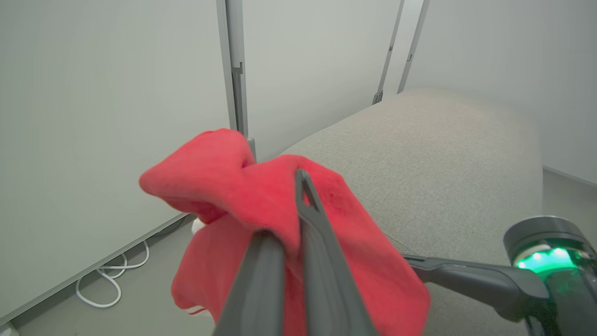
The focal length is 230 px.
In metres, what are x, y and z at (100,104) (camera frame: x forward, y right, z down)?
(0.459, -0.415, -0.117)

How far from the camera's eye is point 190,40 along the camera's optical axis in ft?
1.787

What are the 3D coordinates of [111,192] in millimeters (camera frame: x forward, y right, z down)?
(542, -460, 78)

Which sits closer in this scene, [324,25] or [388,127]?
[388,127]

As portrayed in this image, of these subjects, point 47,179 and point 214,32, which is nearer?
point 47,179

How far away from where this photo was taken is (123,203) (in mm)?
576

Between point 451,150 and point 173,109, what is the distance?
708 millimetres

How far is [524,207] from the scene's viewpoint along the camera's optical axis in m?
0.421

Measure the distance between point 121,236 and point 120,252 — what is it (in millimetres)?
55

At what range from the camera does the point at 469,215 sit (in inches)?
15.37

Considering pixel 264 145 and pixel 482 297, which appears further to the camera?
pixel 264 145

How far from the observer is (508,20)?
3.010 ft

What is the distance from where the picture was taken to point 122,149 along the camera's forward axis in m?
0.525

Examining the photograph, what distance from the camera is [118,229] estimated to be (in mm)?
592

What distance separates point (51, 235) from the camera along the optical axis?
476mm

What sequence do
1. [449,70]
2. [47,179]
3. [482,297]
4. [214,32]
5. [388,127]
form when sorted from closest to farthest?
[482,297], [47,179], [214,32], [388,127], [449,70]

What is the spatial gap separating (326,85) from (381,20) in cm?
48.5

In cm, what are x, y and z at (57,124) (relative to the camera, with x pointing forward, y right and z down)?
(41.6, -46.8, -7.0)

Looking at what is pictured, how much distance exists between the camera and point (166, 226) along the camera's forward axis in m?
0.709

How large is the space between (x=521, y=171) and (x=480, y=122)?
24.5 centimetres

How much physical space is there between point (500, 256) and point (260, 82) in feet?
2.404

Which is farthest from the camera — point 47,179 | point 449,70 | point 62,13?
point 449,70

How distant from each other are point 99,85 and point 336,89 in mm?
922
